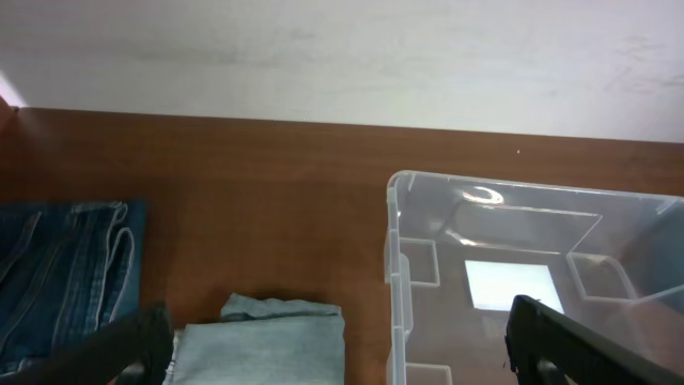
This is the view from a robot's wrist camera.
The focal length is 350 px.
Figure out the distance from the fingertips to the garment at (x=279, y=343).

0.310 m

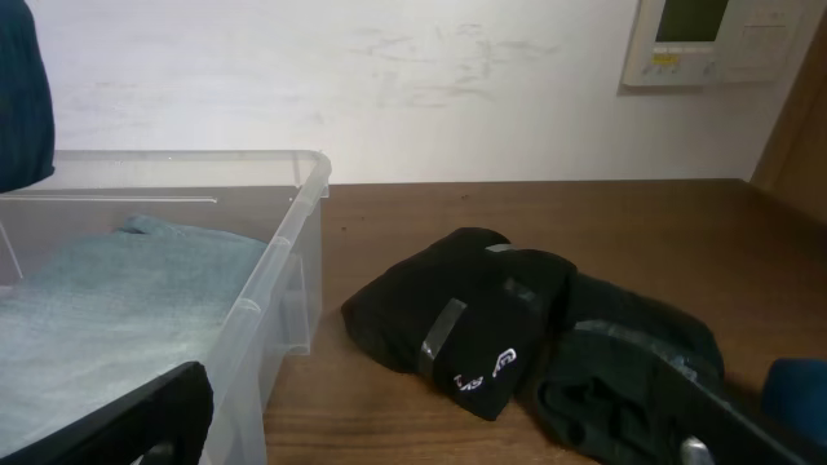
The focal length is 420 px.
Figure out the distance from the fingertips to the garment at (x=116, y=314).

0.273 m

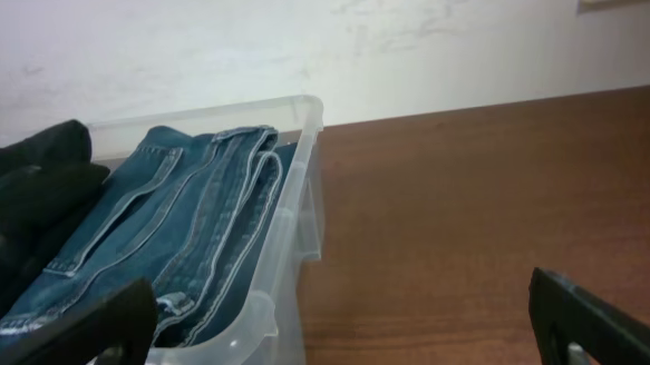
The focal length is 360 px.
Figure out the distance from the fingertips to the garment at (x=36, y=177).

0.307 m

